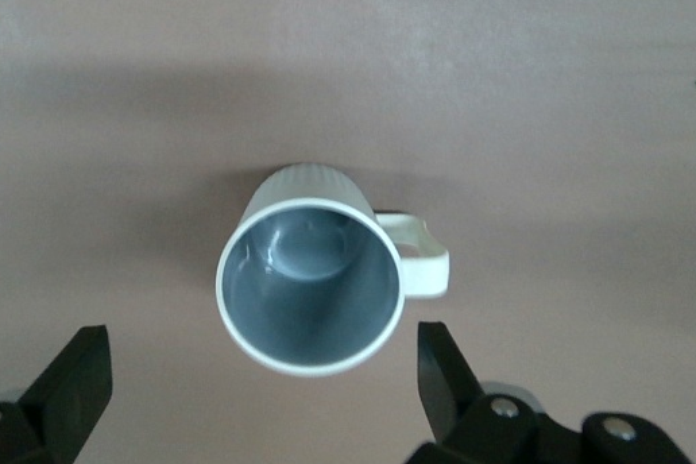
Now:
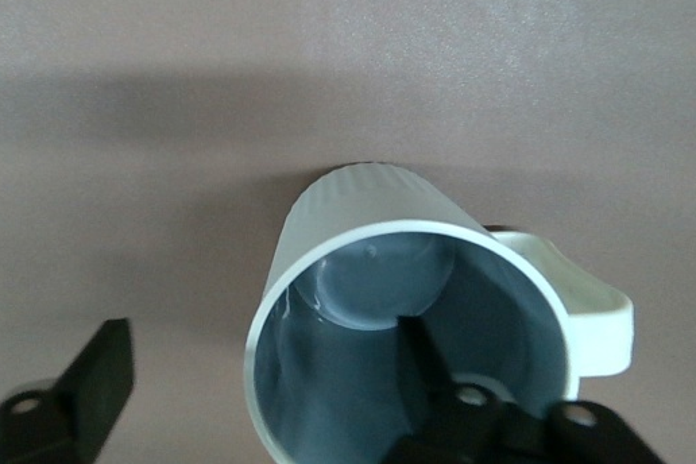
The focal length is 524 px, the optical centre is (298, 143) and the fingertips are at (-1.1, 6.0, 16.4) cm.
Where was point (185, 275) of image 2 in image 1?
[178, 235]
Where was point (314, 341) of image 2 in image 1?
[267, 284]
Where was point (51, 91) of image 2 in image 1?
[85, 84]
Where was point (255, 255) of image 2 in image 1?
[228, 223]
